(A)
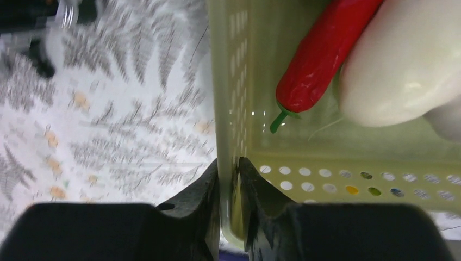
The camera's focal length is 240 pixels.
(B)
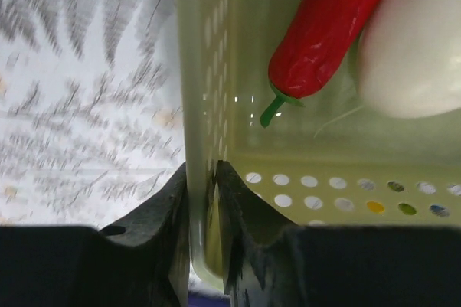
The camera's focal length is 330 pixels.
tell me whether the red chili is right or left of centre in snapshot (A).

right

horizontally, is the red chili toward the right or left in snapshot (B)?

right

